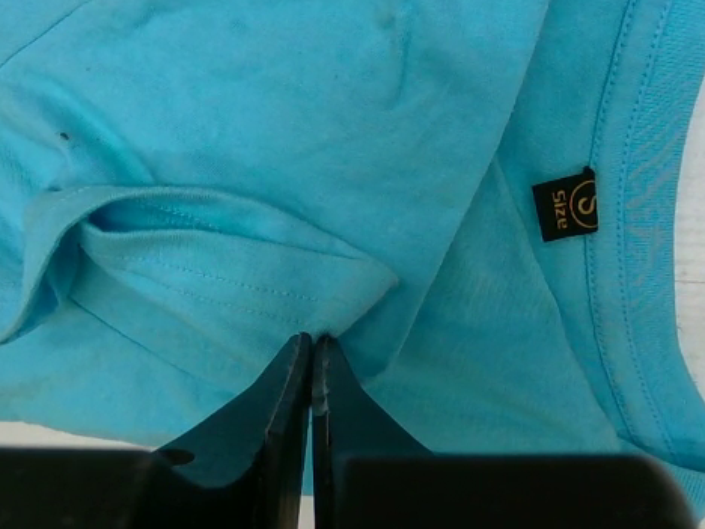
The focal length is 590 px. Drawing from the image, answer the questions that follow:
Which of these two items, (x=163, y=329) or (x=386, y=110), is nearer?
(x=386, y=110)

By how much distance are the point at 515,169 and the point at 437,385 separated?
0.068 m

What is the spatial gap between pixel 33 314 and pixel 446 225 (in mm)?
138

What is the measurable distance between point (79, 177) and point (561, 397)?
158mm

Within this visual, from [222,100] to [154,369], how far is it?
9.7 centimetres

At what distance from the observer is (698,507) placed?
176 millimetres

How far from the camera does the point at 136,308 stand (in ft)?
0.647

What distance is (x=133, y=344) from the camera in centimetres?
20.5

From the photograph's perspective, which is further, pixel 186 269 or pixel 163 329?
pixel 163 329

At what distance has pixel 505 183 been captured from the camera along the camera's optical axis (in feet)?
0.544

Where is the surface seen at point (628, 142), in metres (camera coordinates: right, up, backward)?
(0.073, 0.032, -0.158)

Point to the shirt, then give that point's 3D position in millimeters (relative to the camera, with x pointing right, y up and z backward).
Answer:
[276, 98], at (-21, 46, -164)

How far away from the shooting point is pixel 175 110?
0.170 meters

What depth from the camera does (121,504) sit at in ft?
0.103

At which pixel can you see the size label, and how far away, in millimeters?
(565,204), 160 millimeters

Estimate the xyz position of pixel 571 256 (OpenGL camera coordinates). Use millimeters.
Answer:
(62, 2, -169)

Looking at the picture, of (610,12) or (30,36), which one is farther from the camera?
(30,36)

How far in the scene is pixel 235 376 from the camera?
0.637ft

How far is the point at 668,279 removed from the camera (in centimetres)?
16.6
